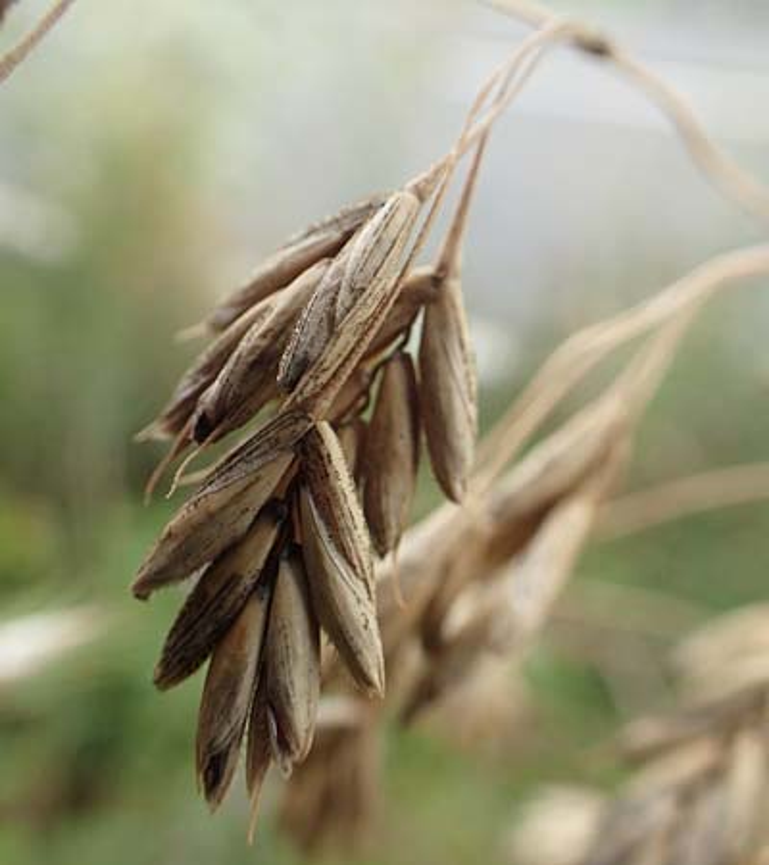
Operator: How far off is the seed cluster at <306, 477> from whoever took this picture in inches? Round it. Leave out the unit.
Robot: 3
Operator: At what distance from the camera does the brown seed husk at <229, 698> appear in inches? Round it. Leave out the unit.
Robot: 3
